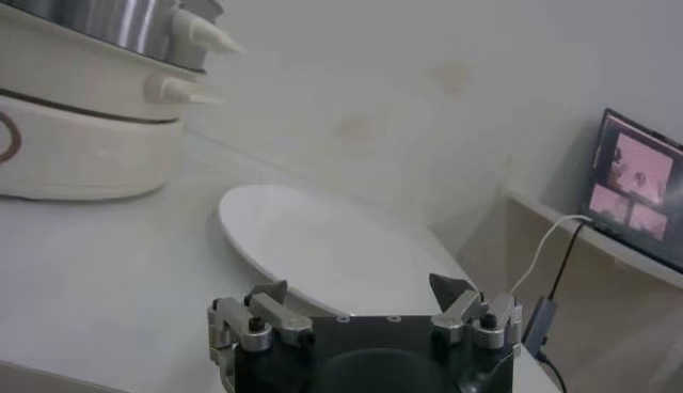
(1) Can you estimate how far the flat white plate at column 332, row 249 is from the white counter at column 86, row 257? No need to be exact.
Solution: Around 27 cm, point to point.
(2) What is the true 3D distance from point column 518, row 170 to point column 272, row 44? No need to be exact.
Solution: Approximately 61 cm.
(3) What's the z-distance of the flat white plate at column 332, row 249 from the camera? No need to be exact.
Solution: Maybe 47 cm.
